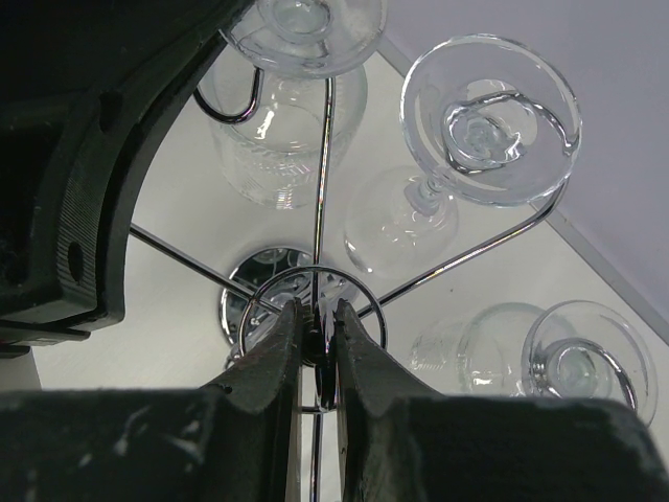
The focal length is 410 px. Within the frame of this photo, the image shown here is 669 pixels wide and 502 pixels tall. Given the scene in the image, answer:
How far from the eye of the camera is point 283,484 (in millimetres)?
72

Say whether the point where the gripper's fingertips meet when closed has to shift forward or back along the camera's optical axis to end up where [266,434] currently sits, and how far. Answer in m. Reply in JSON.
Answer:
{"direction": "back", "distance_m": 0.095}

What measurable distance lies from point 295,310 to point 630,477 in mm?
106

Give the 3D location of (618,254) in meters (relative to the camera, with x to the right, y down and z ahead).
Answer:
(0.377, 0.000, 0.538)

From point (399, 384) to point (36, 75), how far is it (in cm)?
9.1

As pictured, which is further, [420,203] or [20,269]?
[420,203]

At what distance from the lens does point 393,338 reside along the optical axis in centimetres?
48.6

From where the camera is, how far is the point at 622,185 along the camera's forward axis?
457 mm

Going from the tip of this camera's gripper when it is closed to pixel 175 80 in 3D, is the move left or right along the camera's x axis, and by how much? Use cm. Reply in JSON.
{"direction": "left", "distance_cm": 4.0}

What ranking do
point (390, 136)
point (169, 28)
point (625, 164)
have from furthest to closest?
point (390, 136) → point (625, 164) → point (169, 28)

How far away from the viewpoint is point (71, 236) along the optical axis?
0.260 ft

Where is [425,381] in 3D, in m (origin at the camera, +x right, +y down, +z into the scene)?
(0.108, 0.150, 0.483)

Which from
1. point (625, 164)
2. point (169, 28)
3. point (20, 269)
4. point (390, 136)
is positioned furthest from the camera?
point (390, 136)

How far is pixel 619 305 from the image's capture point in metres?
0.540

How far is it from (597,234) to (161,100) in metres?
0.585

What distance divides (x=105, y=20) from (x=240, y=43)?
0.154 ft

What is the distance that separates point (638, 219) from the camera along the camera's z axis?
0.474 metres

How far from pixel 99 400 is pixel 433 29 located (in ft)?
1.833

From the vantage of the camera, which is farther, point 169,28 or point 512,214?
point 512,214

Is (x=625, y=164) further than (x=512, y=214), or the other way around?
(x=512, y=214)

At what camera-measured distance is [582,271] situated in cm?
53.9

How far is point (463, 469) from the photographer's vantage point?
0.098ft

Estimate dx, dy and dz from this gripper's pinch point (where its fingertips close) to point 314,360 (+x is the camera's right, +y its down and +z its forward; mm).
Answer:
(-3, 13, -22)

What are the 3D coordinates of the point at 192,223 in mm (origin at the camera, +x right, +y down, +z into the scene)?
(-163, -36, 470)

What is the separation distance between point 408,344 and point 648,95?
342 millimetres

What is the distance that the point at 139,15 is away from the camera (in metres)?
0.092

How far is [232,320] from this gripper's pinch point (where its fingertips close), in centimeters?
33.4
